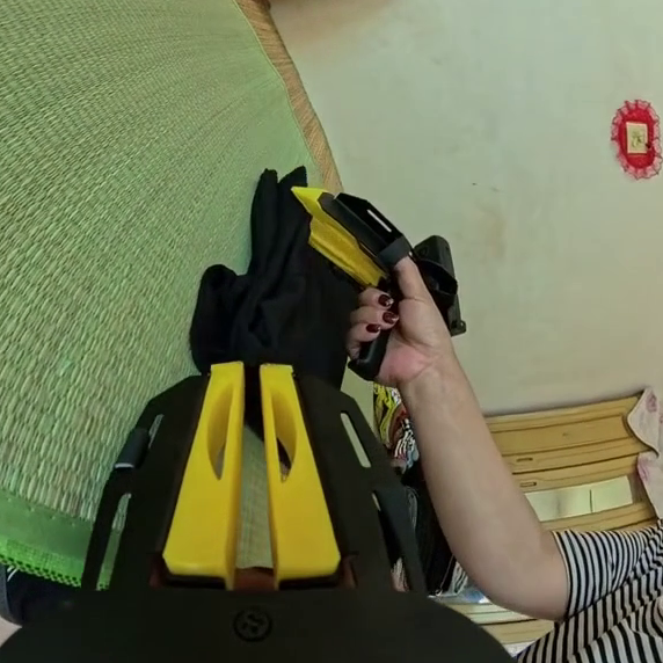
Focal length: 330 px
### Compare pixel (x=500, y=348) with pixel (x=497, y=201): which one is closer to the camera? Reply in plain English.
Comparing pixel (x=500, y=348) and pixel (x=497, y=201), the smaller distance from the camera belongs to pixel (x=497, y=201).

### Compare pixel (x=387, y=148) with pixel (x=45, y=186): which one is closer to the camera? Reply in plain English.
Comparing pixel (x=387, y=148) and pixel (x=45, y=186), the smaller distance from the camera belongs to pixel (x=45, y=186).

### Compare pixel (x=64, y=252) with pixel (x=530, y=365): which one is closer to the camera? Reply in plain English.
Comparing pixel (x=64, y=252) and pixel (x=530, y=365), the smaller distance from the camera belongs to pixel (x=64, y=252).

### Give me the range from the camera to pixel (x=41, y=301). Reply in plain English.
Measured from the camera, pixel (x=41, y=301) is 3 inches away.

